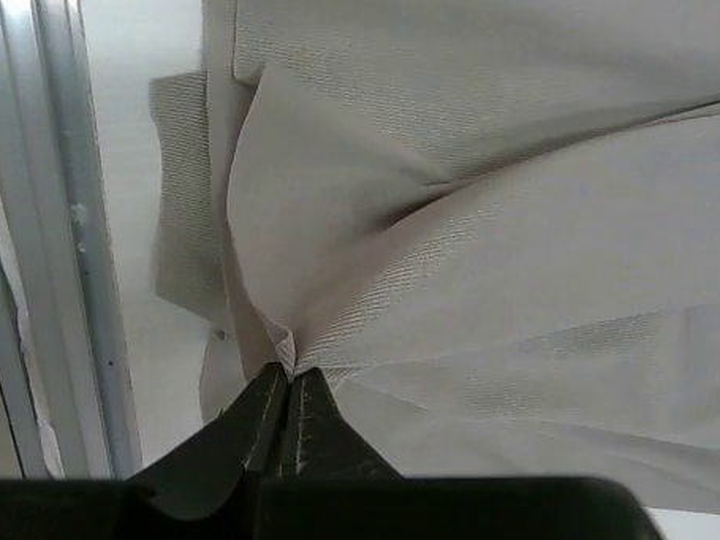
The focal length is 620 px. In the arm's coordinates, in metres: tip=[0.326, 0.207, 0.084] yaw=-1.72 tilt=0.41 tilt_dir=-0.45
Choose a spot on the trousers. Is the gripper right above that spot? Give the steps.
Trousers: at (532, 241)
Spot straight below the gripper: (282, 317)
Offset right in the picture ≈ 0.082 m
Offset up in the picture ≈ 0.010 m
Picture right, in the arm's axes = (cos(yaw), sin(yaw)) = (cos(-1.72), sin(-1.72)) = (-0.149, -0.989)
Picture up, in the arm's axes = (-sin(yaw), cos(yaw)) = (0.989, -0.149)
Move = offset right * picture right + offset up * picture up = 0.082 * (-0.149, -0.989) + 0.010 * (0.989, -0.149) = (-0.002, -0.083) m
New position = tip + move = (0.326, 0.207) + (-0.002, -0.083) = (0.324, 0.124) m
Length of the move = sqrt((-0.002)^2 + (-0.083)^2) = 0.083 m
Lined up (within 0.02 m)? 0.083 >= 0.02, so no
